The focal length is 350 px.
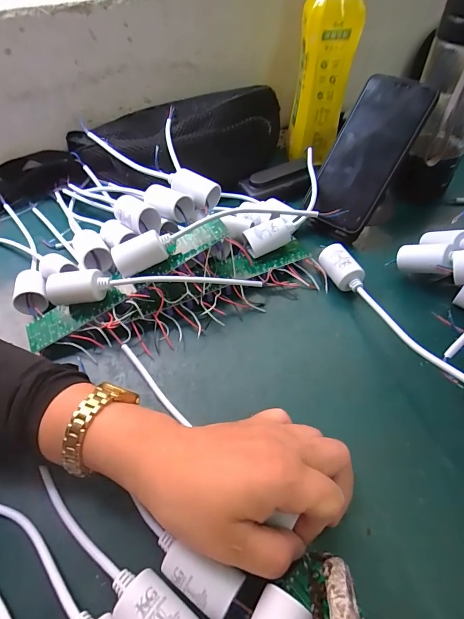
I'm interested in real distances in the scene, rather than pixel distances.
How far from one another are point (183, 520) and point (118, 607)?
2.54 inches

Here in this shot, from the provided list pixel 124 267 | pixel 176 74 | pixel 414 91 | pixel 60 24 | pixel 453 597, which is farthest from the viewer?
pixel 176 74

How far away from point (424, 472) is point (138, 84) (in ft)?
1.682

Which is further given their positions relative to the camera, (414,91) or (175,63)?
(175,63)

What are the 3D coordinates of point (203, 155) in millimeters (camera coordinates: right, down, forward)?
(-34, -183, 409)

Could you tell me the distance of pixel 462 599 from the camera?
7.93 inches

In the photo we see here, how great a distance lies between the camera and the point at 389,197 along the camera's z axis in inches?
16.77

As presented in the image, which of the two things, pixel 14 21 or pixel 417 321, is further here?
pixel 14 21

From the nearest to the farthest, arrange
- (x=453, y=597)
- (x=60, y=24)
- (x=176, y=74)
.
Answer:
1. (x=453, y=597)
2. (x=60, y=24)
3. (x=176, y=74)

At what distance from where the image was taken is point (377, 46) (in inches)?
19.19

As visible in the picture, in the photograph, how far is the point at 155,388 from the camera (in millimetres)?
283

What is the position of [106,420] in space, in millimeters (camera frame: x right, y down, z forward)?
(-75, 67, 207)

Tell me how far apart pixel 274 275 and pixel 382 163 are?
0.154 m

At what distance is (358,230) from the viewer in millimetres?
364

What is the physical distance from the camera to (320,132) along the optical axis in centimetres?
43.7

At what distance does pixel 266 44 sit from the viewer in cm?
41.4

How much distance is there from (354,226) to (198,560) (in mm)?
323

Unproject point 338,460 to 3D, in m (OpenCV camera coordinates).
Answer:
(0.064, 0.091, 0.207)

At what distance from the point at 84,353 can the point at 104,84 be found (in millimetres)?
342

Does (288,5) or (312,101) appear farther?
(312,101)

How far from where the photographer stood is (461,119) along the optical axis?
34.5 centimetres

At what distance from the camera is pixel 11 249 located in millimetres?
403

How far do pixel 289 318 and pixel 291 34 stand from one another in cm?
32.1
